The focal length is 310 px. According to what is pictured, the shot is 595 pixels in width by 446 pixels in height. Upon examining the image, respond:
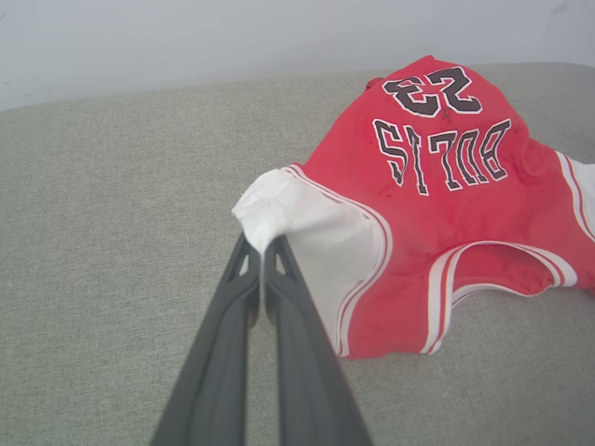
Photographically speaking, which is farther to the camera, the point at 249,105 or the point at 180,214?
the point at 249,105

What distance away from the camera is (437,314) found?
0.223 metres

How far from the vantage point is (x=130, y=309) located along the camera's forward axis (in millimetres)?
219

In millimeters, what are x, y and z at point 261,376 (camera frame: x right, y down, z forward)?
(-25, 106, 208)

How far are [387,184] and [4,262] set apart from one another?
1.103ft

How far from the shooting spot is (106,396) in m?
0.191

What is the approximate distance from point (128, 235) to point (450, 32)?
2.309ft

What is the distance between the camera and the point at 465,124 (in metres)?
0.302

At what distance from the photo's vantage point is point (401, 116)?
29.8 cm

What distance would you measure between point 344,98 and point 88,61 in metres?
0.448

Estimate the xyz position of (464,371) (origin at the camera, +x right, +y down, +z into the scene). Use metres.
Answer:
(0.121, 0.108, 0.228)

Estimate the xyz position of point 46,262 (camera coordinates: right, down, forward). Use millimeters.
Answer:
(-207, 34, 231)

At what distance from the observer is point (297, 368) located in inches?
2.45

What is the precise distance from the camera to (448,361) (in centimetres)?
23.0

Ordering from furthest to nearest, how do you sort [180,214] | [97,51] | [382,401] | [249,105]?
[97,51]
[249,105]
[180,214]
[382,401]

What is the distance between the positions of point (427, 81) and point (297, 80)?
171mm

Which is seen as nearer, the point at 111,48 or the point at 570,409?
the point at 570,409

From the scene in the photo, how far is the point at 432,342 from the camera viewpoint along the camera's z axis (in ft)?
0.714

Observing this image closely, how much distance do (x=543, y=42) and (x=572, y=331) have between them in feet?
2.439

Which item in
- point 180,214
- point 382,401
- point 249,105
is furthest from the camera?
point 249,105

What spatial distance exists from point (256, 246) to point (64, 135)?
35.7cm

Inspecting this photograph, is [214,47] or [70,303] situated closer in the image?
[70,303]

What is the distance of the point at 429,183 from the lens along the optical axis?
0.287 m
